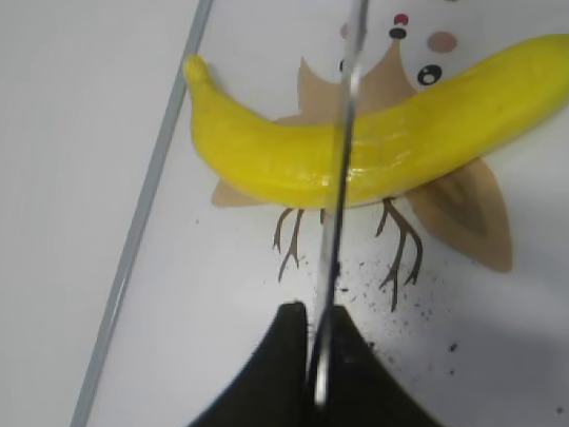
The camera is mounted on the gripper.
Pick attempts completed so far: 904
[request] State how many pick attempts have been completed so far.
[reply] So far, 904 pick attempts have been completed.
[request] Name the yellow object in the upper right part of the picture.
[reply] It is a banana, possibly a toy one.
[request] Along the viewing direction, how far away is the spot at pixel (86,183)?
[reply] 28 centimetres
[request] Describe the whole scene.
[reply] A yellow banana lies on a white surface printed with tan shapes, dark branching lines and small dots. A thin, blurry, shiny strip rises in front of it from a dark shape at the bottom edge. A grey line runs diagonally down the left side.
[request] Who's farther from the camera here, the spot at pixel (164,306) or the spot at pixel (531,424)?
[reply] the spot at pixel (164,306)
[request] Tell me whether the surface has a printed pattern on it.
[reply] Yes, it does.
